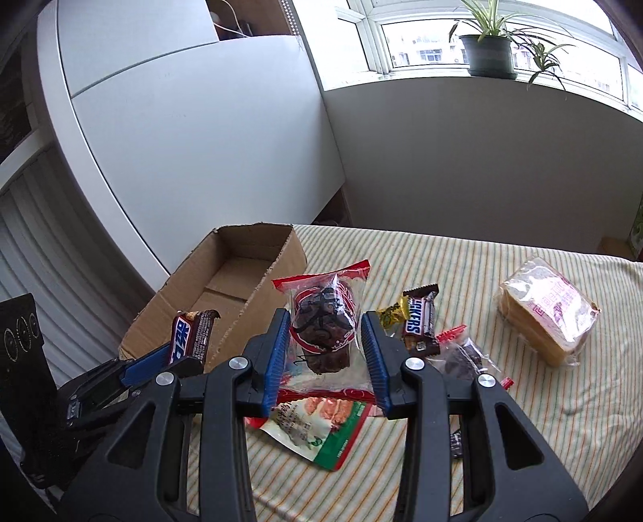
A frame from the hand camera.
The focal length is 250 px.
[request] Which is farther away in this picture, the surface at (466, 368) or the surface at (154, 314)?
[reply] The more distant is the surface at (154, 314).
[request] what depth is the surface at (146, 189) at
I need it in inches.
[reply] The depth is 11.4 inches.
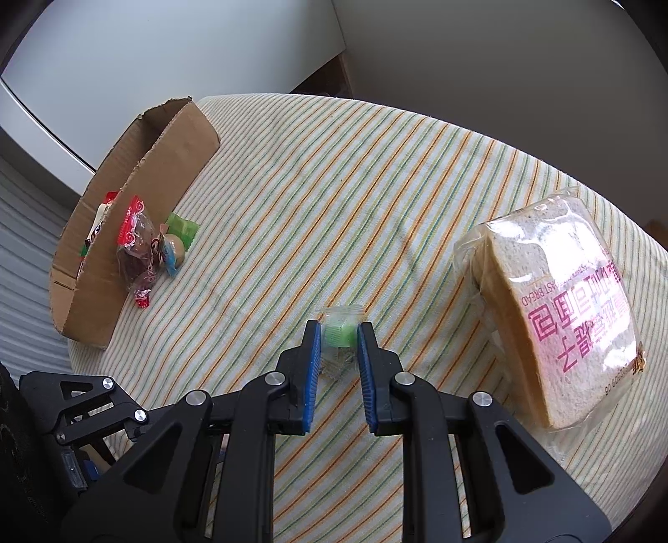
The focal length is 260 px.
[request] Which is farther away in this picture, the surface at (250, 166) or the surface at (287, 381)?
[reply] The more distant is the surface at (250, 166).
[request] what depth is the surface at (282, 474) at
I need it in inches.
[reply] The depth is 3.8 inches.
